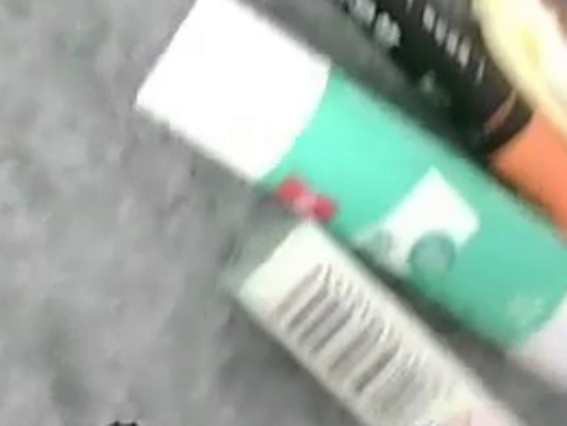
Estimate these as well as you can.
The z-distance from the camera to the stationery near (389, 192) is 146mm.
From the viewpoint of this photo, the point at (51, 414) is 156mm away.
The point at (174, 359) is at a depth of 159mm.
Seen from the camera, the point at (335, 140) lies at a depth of 143mm.
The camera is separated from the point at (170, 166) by 157mm.
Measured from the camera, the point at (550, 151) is 161mm away.
